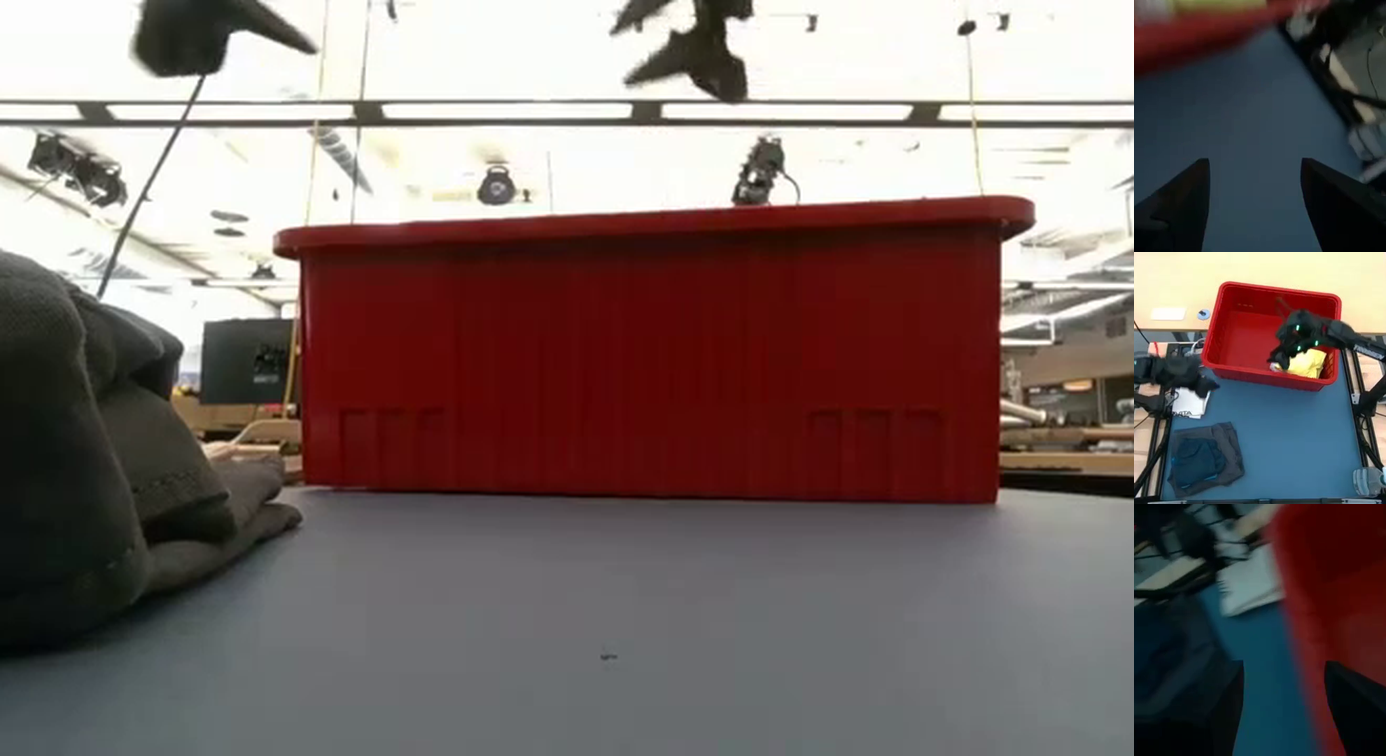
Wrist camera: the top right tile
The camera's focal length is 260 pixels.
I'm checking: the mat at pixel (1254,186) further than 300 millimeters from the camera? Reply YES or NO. YES
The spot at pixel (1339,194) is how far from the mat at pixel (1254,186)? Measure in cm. Approx. 40.3 centimeters
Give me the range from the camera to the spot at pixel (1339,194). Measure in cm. Approx. 7.7 centimeters
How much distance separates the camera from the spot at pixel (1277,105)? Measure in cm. Approx. 58.9 centimeters
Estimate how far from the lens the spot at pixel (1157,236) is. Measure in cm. Approx. 5.0 centimeters
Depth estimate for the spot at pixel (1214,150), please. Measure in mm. Approx. 437 millimeters
